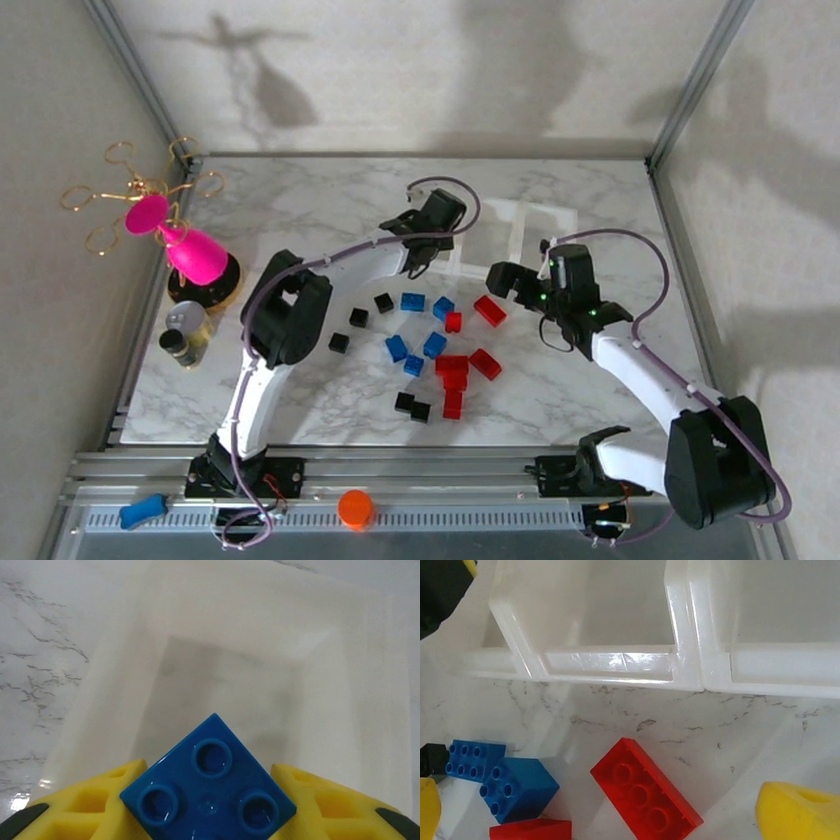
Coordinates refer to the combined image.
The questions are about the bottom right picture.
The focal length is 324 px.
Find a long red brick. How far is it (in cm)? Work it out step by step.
Pixel: (649, 801)
Edges: (621, 816), (666, 777)
Size in the image = sqrt((666 - 621)^2 + (816 - 777)^2) = 60 px
Physical size: about 3.5 cm
Distance = focal length * physical size / size in the image = 324 * 3.5 / 60 = 18.9 cm
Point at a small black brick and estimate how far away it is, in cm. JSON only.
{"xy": [429, 760], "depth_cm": 29.2}
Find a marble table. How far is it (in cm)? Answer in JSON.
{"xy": [745, 727], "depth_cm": 18.6}
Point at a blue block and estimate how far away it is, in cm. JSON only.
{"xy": [524, 787], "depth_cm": 21.1}
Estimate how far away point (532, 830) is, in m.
0.20
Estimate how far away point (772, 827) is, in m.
0.09
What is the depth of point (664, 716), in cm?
21.3
